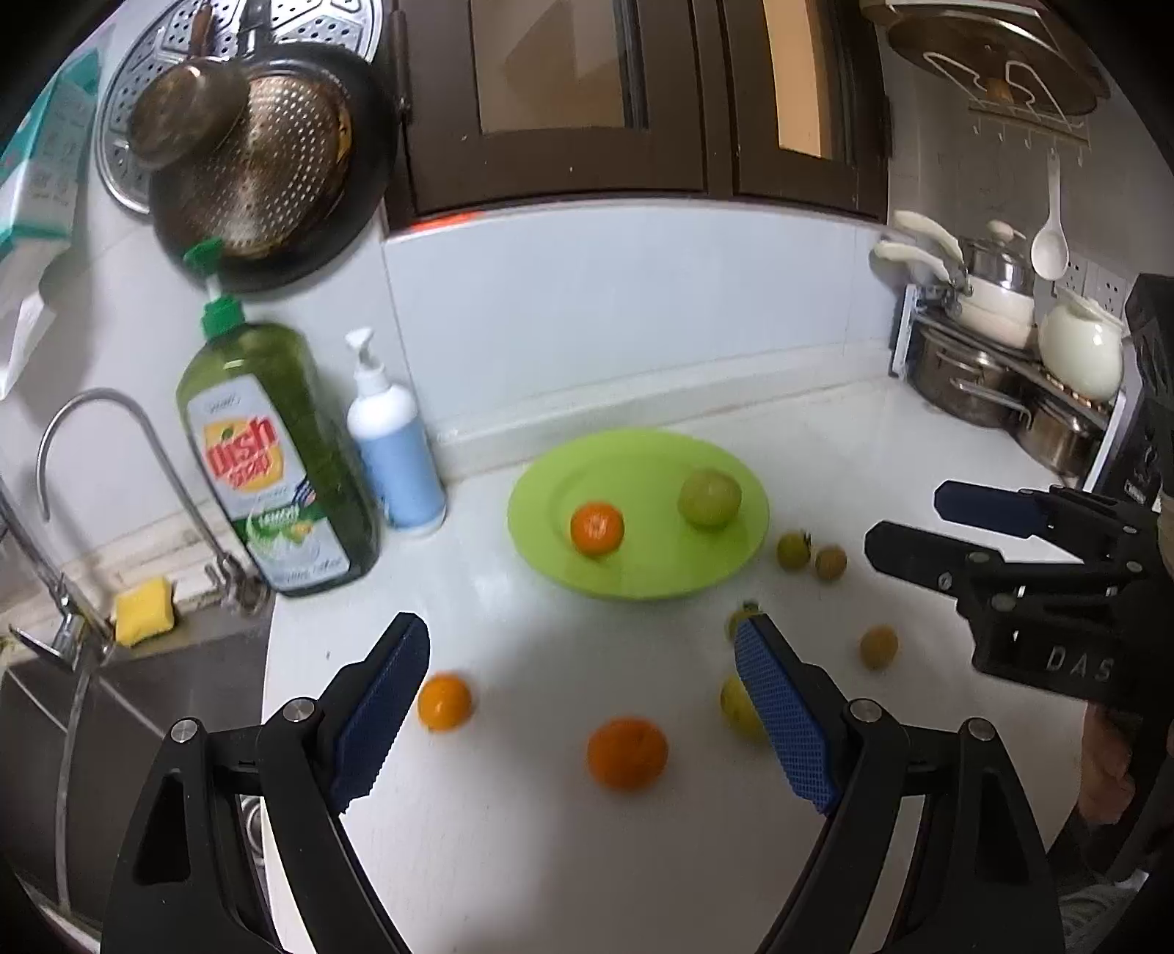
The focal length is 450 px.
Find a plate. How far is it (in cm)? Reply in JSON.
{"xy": [734, 566], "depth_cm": 31.4}
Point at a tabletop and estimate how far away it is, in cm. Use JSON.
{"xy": [514, 845], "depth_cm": 18.7}
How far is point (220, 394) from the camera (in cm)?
21.8
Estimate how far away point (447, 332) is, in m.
0.38
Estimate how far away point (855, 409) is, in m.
0.53
